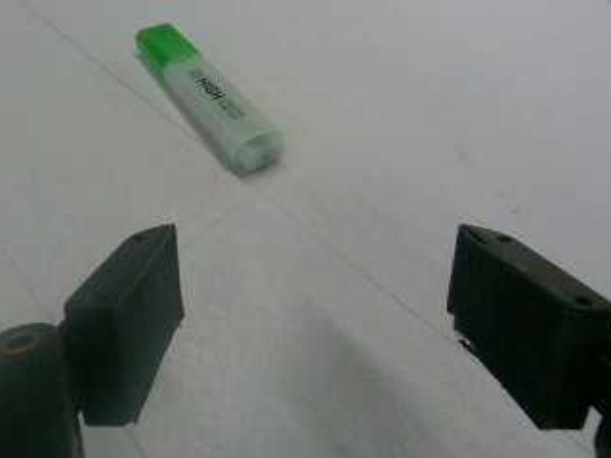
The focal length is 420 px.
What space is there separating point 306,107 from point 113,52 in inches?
4.78

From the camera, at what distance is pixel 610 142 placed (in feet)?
0.707

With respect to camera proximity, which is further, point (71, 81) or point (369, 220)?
point (71, 81)

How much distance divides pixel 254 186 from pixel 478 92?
0.139 meters

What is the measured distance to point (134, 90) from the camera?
8.50 inches

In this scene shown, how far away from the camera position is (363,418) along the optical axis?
0.130m

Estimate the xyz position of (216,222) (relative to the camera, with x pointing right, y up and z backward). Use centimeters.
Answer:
(-3.7, 0.3, -16.9)

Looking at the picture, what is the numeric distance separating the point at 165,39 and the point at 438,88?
5.98 inches

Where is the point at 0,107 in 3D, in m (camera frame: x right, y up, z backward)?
(-0.156, 0.062, -0.201)

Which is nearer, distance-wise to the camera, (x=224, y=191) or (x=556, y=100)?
(x=224, y=191)

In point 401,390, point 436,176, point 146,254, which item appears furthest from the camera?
point 436,176

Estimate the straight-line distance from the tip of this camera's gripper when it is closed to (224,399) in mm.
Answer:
57

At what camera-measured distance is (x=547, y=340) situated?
73mm

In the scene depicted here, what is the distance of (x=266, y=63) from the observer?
0.777 feet

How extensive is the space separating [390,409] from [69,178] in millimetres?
160

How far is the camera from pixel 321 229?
171 millimetres

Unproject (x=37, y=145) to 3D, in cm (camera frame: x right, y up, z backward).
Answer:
(-12.7, 3.9, -18.8)

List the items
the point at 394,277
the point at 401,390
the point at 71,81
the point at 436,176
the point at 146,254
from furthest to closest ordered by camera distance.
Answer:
the point at 71,81 → the point at 436,176 → the point at 394,277 → the point at 401,390 → the point at 146,254

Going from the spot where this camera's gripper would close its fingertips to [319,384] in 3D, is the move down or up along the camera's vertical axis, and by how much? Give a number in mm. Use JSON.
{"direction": "down", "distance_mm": 44}

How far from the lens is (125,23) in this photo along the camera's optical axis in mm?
255

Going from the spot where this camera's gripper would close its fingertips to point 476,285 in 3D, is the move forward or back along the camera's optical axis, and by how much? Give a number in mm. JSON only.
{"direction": "back", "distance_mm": 21}

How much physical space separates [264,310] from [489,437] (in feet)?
0.267

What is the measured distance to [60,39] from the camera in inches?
9.49

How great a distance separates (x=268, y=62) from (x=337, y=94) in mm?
47

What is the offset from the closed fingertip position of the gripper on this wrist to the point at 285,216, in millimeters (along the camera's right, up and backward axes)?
(-10, 12, -61)

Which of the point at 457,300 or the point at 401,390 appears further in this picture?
the point at 401,390

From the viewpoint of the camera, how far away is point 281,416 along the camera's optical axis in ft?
0.421
